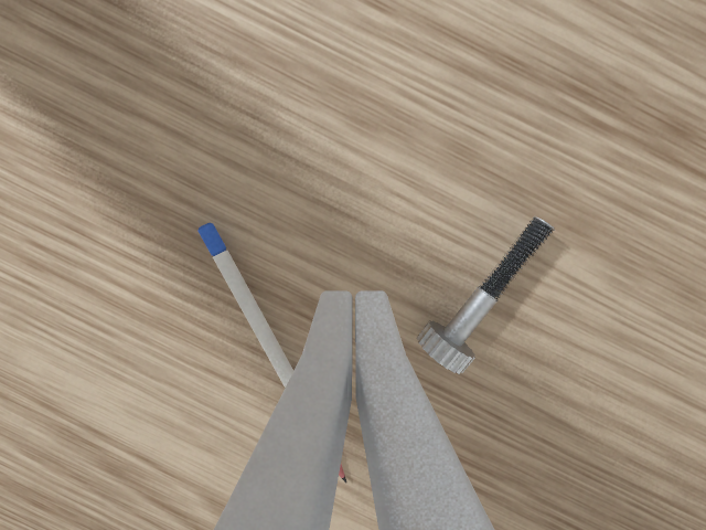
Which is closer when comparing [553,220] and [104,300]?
[553,220]

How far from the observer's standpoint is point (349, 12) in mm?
160

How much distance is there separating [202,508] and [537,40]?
27.0 centimetres

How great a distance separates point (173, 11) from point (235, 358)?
0.152 m

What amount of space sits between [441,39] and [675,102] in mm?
94

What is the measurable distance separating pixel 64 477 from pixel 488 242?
251 millimetres

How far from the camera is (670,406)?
181 millimetres

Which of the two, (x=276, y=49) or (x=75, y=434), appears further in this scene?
(x=75, y=434)

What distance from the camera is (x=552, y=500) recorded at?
0.641ft

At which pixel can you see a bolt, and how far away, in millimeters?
(480,303), 162 millimeters

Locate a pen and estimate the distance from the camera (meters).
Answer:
[248, 305], 0.181 meters

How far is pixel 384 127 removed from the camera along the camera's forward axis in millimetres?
167

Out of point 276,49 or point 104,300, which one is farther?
point 104,300

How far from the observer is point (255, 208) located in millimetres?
178

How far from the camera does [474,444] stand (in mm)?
193

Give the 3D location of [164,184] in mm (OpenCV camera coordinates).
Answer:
(-84, -36, 180)

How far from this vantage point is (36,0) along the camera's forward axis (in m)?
0.168

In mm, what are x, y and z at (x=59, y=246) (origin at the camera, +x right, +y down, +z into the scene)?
(-139, -9, 190)

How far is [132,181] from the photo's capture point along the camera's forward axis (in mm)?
181
